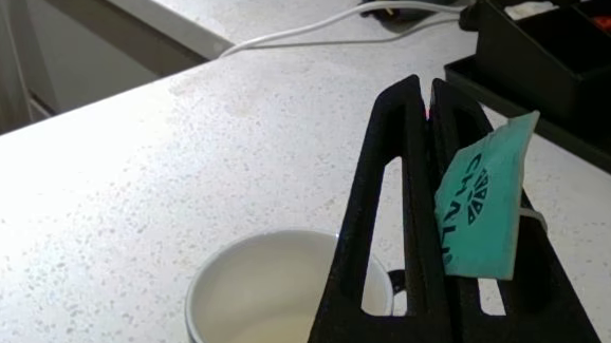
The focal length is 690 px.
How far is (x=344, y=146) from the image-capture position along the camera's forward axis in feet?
1.906

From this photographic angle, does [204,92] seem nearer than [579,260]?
No

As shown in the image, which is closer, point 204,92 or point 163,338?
point 163,338

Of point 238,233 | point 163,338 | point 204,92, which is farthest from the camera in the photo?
point 204,92

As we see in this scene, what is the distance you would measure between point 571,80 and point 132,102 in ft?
1.266

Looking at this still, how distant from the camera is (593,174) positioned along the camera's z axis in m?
0.542

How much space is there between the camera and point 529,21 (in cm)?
59.3

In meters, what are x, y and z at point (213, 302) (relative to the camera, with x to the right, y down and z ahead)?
(-0.042, 0.062, 0.332)

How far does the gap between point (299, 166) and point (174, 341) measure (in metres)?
0.190

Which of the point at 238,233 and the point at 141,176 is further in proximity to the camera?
the point at 141,176

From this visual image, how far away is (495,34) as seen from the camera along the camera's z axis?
0.601 metres

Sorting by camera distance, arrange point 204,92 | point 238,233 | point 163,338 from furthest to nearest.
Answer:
point 204,92 > point 238,233 > point 163,338

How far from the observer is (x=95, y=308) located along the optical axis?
1.444 ft

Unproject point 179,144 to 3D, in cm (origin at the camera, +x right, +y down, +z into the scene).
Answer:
(-10.4, -2.3, 58.7)

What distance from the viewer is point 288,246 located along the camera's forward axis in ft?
1.144

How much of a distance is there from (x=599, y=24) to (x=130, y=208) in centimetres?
45.8

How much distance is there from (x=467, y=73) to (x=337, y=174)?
195mm

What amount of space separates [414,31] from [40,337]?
1.672 ft

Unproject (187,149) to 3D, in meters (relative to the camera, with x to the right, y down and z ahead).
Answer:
(-0.095, -0.018, 0.578)

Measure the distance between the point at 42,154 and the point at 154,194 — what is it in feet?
0.363

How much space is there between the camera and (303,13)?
0.803 meters

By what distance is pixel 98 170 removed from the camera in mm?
557

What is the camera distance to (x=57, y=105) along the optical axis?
1.342 meters
